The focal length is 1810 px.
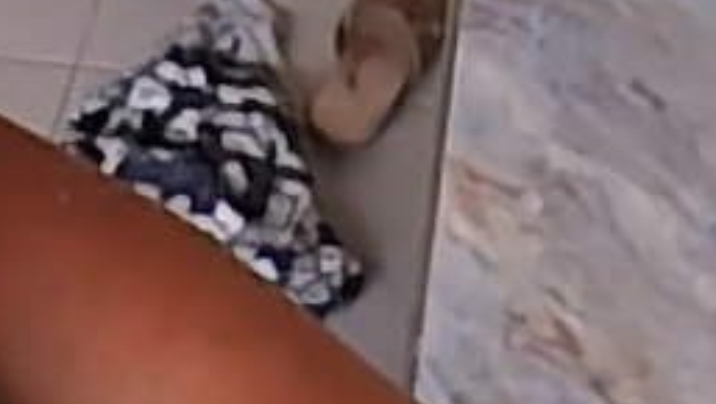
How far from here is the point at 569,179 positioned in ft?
3.447

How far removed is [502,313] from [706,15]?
23.4 centimetres

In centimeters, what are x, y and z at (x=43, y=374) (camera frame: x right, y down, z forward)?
(-6.9, 3.8, 39.6)

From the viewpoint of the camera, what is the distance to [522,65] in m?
1.101

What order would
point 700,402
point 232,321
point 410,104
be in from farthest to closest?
point 410,104, point 700,402, point 232,321

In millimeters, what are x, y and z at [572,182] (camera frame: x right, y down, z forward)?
(124, -11, 1049)

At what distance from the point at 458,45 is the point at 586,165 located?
0.131 m

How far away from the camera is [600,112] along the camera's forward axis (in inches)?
42.15

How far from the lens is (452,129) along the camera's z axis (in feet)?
3.537

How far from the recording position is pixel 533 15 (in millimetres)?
1098

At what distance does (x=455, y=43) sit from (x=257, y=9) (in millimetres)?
639

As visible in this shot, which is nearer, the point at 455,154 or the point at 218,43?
the point at 455,154

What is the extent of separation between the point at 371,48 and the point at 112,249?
1332 millimetres

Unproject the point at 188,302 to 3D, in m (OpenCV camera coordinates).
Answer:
(-0.038, 0.022, 0.406)

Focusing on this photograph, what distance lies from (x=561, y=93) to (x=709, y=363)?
18.8 cm

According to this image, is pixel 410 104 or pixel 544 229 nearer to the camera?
pixel 544 229

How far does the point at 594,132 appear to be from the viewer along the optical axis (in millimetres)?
1064

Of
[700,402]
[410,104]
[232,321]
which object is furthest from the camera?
[410,104]

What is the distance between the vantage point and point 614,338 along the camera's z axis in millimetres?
1008

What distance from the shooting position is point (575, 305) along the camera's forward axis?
39.87 inches

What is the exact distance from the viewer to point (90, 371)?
39.6cm

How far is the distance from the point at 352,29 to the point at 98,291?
1342 mm
